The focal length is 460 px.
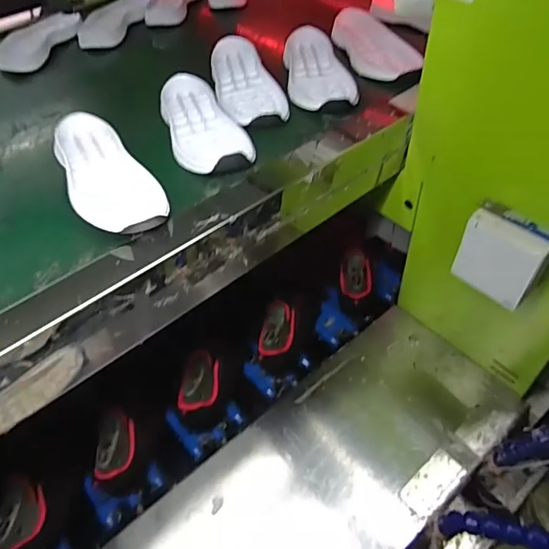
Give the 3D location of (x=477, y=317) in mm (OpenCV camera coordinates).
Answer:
(306, 64, 701)

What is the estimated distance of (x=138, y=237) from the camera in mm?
439

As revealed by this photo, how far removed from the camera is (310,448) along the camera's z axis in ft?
2.066

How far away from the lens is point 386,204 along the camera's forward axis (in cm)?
66.5

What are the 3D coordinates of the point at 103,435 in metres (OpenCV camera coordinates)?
(-0.224, 0.210, 0.608)

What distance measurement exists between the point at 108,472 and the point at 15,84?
0.581m

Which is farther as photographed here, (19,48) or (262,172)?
(19,48)

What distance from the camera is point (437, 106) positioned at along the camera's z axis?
521 mm

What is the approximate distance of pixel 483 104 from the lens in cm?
48.8

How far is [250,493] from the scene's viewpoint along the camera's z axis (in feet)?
1.961

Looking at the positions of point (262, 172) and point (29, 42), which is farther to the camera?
point (29, 42)

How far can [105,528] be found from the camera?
619 mm

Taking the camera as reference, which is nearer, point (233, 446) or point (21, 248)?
point (21, 248)

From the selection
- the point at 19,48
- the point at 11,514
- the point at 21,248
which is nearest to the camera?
the point at 21,248

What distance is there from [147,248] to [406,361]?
0.442 m

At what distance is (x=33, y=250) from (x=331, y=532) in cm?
47.3

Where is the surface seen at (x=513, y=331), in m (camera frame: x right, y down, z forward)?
(0.332, 0.079, 0.645)

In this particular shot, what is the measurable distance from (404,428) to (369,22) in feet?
1.936

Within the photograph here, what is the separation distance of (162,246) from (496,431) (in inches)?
19.81

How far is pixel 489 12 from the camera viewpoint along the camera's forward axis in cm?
42.5

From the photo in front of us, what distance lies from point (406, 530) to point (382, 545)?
3.3cm

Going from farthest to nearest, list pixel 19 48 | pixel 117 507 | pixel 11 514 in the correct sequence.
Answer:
pixel 19 48
pixel 117 507
pixel 11 514

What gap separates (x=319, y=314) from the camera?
2.659 feet
